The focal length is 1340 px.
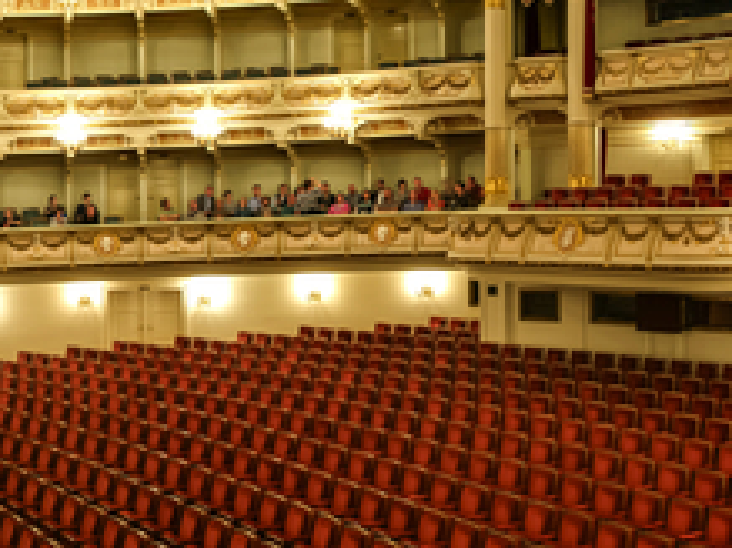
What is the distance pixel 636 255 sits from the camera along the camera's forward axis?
13.6 metres

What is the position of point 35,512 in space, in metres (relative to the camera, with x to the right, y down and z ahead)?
(-2.28, 1.63, 9.48)

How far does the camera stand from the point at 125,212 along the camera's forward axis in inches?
818

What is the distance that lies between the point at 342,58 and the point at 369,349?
24.0 ft

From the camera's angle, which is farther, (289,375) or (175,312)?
(175,312)

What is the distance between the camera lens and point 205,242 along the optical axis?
17670mm

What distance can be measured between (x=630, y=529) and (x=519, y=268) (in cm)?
768

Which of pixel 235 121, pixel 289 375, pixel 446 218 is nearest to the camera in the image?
pixel 289 375

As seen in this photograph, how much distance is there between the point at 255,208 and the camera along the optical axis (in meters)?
18.1

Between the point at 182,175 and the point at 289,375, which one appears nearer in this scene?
the point at 289,375

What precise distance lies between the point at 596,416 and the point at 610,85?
7.42 m

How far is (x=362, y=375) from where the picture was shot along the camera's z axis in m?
12.6

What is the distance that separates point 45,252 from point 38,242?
16 centimetres

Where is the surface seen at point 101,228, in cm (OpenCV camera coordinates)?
(-345, -60, 1763)

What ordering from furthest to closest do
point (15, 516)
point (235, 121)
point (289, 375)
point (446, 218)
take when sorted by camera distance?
1. point (235, 121)
2. point (446, 218)
3. point (289, 375)
4. point (15, 516)

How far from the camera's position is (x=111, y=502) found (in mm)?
9477

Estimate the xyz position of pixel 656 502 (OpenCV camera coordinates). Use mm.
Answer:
(1655, 1291, 7780)

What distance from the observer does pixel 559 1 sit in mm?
18315

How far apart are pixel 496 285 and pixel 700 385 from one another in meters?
4.59

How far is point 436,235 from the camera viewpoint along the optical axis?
16674 mm

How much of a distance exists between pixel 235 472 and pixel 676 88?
28.8ft

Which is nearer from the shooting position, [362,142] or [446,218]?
[446,218]

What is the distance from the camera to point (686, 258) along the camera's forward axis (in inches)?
521
